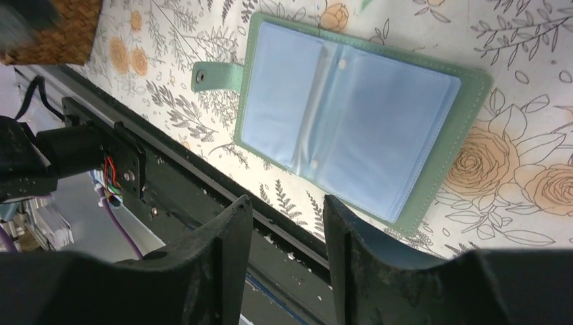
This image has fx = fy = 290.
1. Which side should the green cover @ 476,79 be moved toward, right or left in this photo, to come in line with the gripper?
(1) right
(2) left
(2)
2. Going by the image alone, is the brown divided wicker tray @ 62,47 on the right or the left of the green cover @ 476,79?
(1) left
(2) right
(1)
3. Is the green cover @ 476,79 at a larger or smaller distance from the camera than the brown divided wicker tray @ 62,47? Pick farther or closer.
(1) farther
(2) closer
(2)
